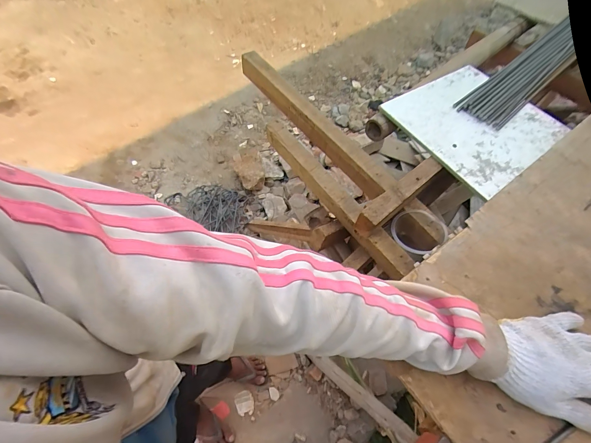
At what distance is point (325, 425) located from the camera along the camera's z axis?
115.1 cm

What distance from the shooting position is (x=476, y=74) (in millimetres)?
692

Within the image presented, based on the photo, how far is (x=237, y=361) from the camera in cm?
121.5

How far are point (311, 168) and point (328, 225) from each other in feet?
0.393

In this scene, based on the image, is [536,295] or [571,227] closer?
[536,295]

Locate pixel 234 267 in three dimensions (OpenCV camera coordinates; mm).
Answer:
(-44, 34, 214)

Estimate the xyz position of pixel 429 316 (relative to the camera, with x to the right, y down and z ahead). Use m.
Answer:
(0.138, 0.098, 0.305)

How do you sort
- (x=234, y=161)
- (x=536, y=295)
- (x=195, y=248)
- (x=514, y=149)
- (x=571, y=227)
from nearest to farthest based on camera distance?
1. (x=195, y=248)
2. (x=536, y=295)
3. (x=571, y=227)
4. (x=514, y=149)
5. (x=234, y=161)

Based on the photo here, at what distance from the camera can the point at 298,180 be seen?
1.709 metres

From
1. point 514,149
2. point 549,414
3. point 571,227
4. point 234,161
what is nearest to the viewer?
point 549,414

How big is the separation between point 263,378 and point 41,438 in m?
1.177

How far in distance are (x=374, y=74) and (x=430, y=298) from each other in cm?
254.6

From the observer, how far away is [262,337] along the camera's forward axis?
0.790 ft

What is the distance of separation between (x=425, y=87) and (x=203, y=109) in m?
1.647

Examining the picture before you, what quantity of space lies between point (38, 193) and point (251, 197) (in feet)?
4.801

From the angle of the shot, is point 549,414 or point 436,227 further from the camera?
point 436,227

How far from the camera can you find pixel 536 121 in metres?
0.614

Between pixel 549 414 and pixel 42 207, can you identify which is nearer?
pixel 42 207

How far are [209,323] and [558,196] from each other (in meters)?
0.589

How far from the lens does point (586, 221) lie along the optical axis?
473 millimetres

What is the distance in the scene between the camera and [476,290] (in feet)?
1.359

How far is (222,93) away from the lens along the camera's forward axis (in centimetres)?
233.7

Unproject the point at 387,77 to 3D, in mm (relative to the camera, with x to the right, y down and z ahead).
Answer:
(748, -1166, 2406)
